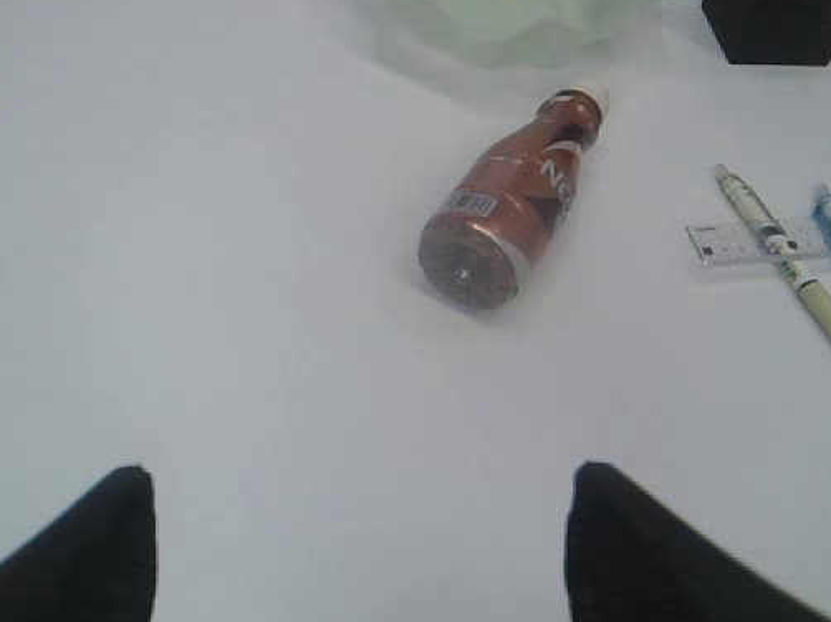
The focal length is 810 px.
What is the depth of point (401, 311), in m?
0.422
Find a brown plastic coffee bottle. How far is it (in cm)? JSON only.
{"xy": [494, 227], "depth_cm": 38.4}
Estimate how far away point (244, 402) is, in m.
0.385
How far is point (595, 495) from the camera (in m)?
0.106
